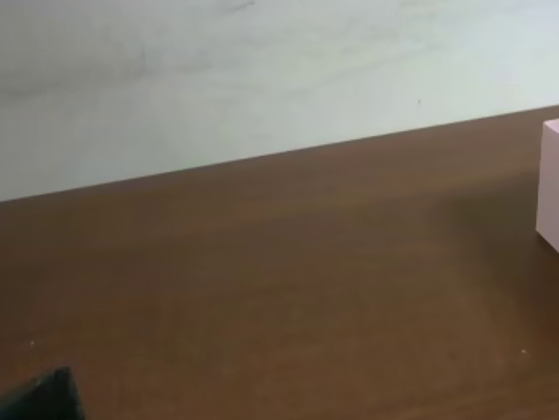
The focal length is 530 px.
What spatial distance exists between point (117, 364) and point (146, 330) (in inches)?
1.30

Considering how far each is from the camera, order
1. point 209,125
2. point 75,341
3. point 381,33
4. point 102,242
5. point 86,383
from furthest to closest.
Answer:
1. point 209,125
2. point 381,33
3. point 102,242
4. point 75,341
5. point 86,383

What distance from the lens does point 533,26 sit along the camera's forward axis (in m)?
0.558

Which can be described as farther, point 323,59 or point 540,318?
point 323,59

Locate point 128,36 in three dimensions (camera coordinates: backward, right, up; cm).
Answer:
(-57.6, -15.7, 18.4)

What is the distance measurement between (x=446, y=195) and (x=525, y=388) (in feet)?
0.736

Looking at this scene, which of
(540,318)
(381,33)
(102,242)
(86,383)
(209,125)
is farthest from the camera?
(209,125)

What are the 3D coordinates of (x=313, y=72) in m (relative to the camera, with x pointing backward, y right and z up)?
(-0.589, 0.039, 0.154)

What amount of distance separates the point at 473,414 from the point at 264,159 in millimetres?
408

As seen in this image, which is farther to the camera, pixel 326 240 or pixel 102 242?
pixel 102 242

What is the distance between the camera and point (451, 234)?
417 mm

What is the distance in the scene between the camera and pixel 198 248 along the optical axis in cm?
48.1

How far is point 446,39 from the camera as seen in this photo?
0.568 metres

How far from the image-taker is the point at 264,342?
1.174ft

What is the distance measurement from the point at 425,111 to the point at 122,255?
1.210 ft

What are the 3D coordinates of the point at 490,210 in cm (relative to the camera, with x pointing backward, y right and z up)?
(-43.6, 18.1, 0.0)

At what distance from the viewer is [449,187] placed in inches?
18.99

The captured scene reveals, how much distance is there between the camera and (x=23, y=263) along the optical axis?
0.522 m

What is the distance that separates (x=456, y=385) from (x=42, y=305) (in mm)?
333

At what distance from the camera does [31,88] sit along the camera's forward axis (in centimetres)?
60.5

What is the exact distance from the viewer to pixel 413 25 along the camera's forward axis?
0.561m

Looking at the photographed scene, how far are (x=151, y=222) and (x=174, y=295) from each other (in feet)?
0.442

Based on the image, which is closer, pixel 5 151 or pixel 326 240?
pixel 326 240
